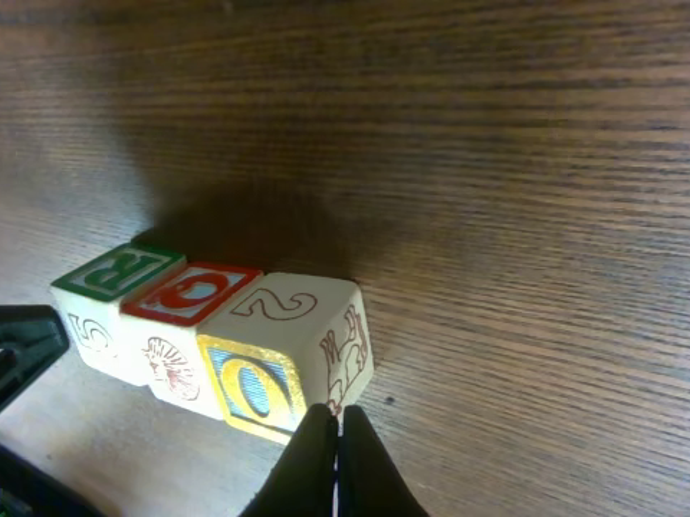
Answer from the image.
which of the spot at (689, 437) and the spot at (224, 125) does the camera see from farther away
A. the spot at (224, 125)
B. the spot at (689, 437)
A. the spot at (224, 125)
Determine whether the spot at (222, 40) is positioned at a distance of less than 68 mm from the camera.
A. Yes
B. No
B. No
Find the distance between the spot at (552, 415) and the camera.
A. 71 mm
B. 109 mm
B. 109 mm
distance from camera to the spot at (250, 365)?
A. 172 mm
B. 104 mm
B. 104 mm
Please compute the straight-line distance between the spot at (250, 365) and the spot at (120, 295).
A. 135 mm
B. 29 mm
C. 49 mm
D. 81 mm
C. 49 mm
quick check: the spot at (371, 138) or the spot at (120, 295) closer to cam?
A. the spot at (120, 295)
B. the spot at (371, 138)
B. the spot at (371, 138)
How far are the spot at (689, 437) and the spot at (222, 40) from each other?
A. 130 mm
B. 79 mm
A. 130 mm
